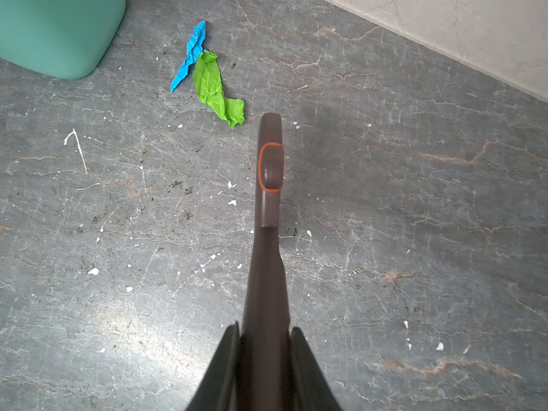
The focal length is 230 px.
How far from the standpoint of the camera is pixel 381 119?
1.151 ft

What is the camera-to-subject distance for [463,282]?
0.31 m

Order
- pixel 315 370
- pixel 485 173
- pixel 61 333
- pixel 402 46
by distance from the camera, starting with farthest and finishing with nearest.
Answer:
pixel 402 46, pixel 485 173, pixel 61 333, pixel 315 370

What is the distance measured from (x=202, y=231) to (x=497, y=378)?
405 millimetres

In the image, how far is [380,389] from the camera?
0.28m

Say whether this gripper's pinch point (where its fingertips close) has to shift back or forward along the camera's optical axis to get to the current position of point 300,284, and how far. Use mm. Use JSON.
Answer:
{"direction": "forward", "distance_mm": 207}

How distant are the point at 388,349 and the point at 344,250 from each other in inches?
4.85

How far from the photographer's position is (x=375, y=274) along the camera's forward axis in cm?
30.8

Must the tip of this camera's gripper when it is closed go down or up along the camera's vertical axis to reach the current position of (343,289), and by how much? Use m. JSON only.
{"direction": "down", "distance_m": 0.051}

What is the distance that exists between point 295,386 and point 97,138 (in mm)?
391

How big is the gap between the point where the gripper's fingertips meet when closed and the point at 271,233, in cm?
5.4

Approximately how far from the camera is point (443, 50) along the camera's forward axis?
38.9 centimetres

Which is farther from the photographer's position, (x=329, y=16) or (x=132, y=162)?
(x=329, y=16)

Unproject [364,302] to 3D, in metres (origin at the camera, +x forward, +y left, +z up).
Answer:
(0.301, -0.116, -0.117)

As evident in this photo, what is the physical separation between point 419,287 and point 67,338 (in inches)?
17.69

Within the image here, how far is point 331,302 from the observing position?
0.30m

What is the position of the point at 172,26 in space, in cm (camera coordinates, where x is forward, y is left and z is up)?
(36.2, 16.4, 26.9)

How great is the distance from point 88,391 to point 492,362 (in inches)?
19.42

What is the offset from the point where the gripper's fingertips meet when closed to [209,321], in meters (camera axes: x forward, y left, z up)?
(0.192, 0.076, -0.086)

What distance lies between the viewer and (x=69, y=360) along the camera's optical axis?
0.27m

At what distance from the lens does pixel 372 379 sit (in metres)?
0.28

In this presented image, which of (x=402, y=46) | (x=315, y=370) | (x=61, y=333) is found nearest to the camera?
(x=315, y=370)

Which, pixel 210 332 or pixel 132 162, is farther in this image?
pixel 132 162

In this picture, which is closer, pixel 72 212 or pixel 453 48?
pixel 72 212

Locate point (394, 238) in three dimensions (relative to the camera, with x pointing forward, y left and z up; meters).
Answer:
(0.319, -0.162, -0.042)

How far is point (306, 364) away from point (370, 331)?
27.1 centimetres

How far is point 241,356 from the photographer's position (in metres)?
0.07
